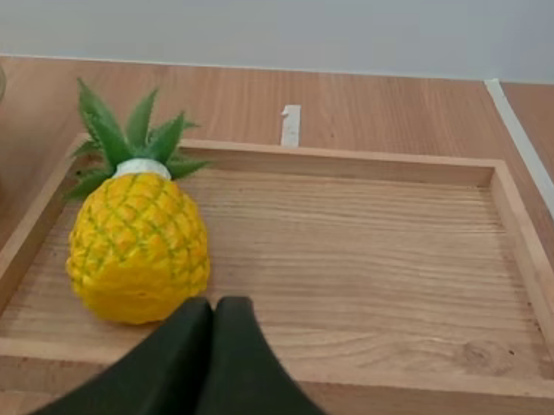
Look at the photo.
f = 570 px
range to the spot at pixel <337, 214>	321 mm
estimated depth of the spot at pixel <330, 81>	460 mm
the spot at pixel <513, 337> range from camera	260 mm
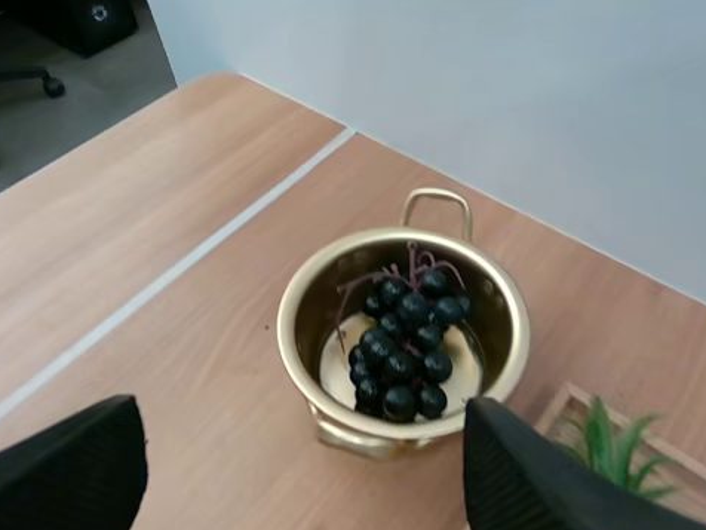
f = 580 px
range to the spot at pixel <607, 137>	424 mm
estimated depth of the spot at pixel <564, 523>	68 mm
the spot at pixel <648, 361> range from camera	428 mm
